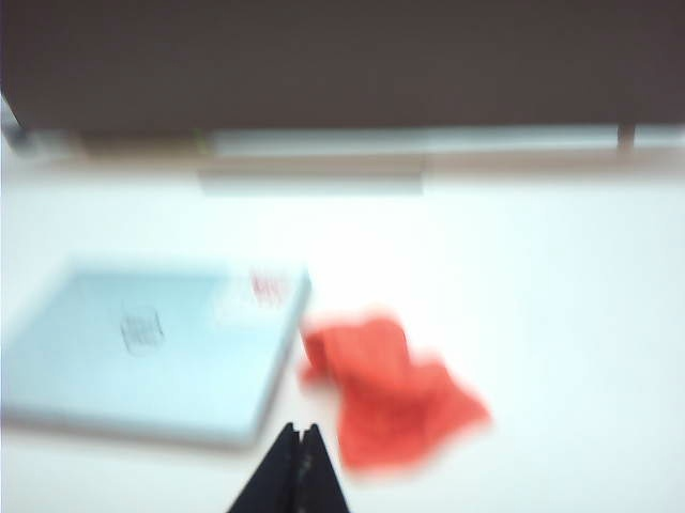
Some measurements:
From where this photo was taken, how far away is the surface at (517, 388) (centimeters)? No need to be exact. Looks like 45 cm.
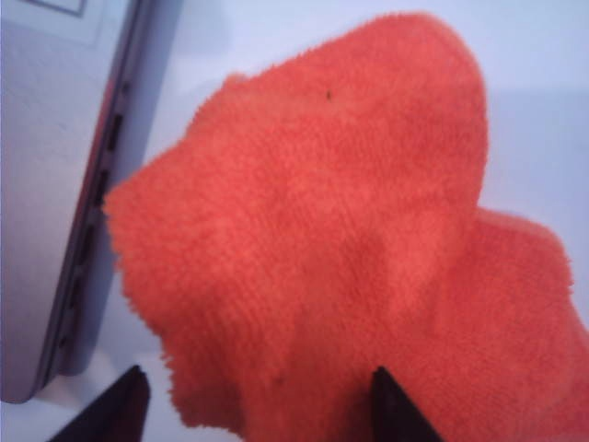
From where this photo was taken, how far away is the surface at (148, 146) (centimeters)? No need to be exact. Looks like 16 cm.
